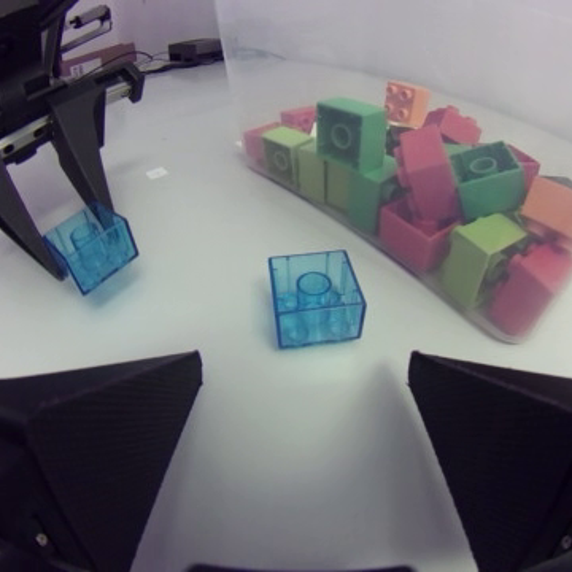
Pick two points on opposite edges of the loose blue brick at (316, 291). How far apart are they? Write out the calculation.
Physical size ≈ 3.5 cm
Edge pixels: (312, 253), (323, 343)
Apparent size = √((323 − 312)² + (343 − 253)²) = 91 px
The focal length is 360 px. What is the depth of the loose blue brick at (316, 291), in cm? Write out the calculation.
Distance = focal length × physical size ÷ apparent size = 360 × 3.5 ÷ 91 = 13.8 cm
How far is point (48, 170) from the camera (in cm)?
29.2
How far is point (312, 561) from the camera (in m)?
0.076
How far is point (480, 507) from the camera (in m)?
0.061
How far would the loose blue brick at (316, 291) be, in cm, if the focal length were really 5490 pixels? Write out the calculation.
Distance = focal length × physical size ÷ apparent size = 5490 × 3.5 ÷ 91 = 211.2 cm
